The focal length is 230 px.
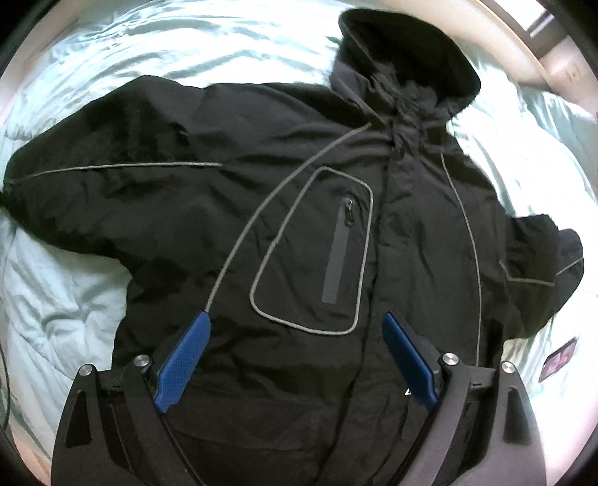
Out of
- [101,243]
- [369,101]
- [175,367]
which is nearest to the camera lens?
[175,367]

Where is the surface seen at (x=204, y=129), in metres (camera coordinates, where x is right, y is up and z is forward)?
(-0.086, 0.115, 0.186)

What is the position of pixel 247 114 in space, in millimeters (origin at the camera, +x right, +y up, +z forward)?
(-47, 136, 198)

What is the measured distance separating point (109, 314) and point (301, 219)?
0.20 m

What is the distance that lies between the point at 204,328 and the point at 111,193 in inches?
6.68

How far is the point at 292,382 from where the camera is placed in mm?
172

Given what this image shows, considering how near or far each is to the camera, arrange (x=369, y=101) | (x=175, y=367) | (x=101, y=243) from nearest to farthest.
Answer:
1. (x=175, y=367)
2. (x=101, y=243)
3. (x=369, y=101)

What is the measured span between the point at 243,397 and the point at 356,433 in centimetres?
12.0

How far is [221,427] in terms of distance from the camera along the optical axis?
14.9cm

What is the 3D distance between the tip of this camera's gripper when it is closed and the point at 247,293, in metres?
0.06

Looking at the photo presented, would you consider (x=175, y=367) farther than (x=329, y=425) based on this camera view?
No

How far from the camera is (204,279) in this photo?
17.2 centimetres

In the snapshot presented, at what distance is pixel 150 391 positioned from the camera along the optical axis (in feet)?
0.18

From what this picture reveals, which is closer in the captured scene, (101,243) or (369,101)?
(101,243)

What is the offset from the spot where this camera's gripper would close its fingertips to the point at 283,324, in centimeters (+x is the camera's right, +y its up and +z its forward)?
(-0.9, -2.4, 5.1)

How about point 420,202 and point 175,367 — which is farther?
point 420,202

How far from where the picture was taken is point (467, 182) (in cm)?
24.7

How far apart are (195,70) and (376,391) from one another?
1.358 feet

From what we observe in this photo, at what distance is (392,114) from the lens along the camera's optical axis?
0.23 metres

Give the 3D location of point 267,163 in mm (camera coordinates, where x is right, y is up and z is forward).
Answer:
(-24, 79, 198)

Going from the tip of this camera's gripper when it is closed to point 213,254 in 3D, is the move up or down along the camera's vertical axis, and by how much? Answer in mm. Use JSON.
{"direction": "up", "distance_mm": 34}

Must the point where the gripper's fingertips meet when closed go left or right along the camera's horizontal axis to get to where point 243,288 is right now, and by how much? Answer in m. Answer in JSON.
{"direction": "left", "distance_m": 0.041}

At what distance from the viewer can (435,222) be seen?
8.99 inches

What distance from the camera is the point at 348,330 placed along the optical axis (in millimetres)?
190

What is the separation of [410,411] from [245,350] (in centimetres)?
18.8

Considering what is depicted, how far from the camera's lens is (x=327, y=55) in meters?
0.23

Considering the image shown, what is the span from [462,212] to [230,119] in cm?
29.7
